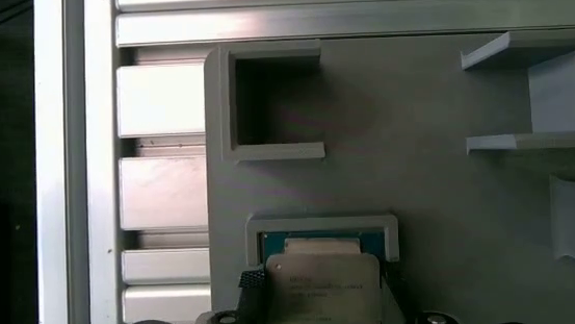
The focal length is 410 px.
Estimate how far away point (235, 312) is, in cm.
11.5
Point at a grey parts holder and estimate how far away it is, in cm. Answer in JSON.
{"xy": [565, 61], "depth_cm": 14.6}
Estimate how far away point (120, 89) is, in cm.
18.0
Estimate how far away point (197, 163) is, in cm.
17.8
